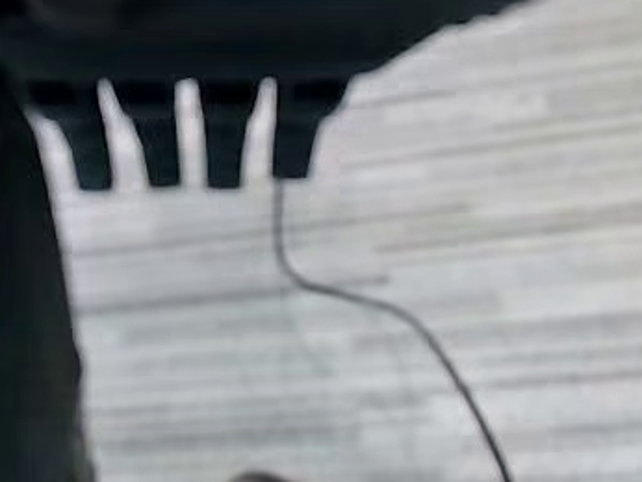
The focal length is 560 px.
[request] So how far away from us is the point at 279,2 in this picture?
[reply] 5.9 cm.
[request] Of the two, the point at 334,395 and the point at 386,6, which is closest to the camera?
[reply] The point at 386,6.
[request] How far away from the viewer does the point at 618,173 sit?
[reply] 74.0 cm.
